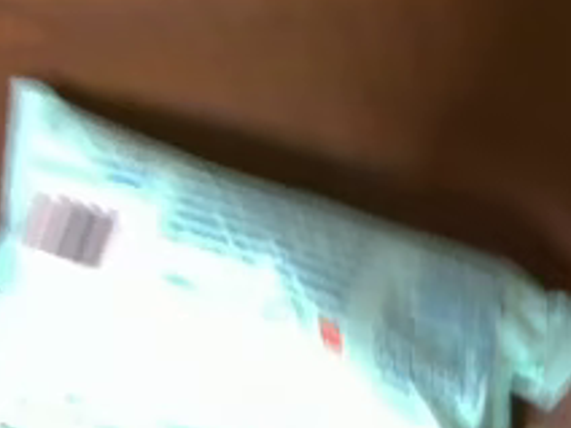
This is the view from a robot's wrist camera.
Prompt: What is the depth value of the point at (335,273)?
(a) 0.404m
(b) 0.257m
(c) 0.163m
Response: (c)

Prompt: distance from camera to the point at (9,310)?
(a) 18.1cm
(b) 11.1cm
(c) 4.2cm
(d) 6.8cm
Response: (a)

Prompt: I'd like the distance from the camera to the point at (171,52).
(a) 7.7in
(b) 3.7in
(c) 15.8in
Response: (a)

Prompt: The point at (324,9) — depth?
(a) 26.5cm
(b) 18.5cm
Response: (b)

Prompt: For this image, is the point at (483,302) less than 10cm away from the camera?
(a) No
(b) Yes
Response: (a)

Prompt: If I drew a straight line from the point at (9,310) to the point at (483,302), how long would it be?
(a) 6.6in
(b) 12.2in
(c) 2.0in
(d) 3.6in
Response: (d)

